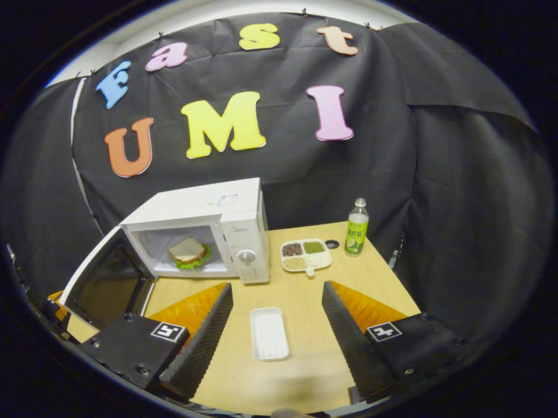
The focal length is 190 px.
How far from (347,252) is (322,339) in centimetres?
32.9

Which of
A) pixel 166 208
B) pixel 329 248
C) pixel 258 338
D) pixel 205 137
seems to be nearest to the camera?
pixel 258 338

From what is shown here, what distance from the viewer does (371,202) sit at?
2.701 ft

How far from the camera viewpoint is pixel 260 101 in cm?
66.8

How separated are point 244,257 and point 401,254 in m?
1.00

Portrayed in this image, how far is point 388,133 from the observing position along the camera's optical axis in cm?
68.1

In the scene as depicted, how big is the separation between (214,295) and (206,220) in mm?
312

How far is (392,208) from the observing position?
0.82m

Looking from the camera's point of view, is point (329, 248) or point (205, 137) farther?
point (205, 137)

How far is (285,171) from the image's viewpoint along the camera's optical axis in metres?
0.78

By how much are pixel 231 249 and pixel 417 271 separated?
97.6cm

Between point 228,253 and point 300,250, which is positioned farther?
point 300,250

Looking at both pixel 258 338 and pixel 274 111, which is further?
pixel 274 111

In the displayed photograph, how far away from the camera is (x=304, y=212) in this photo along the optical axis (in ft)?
2.81

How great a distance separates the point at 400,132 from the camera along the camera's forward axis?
665mm

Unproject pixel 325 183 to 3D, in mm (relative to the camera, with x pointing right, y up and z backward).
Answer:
(205, 130, -798)

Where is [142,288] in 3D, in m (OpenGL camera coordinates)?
(-0.417, -0.276, -0.405)

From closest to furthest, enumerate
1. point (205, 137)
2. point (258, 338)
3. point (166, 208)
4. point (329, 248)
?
1. point (258, 338)
2. point (166, 208)
3. point (329, 248)
4. point (205, 137)

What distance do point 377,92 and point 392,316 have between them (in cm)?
95.3

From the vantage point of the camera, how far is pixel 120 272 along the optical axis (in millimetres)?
343

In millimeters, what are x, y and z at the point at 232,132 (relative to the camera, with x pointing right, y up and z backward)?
(-199, 381, -725)

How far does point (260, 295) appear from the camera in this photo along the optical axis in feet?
1.46

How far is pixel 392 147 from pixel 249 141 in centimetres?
65.7
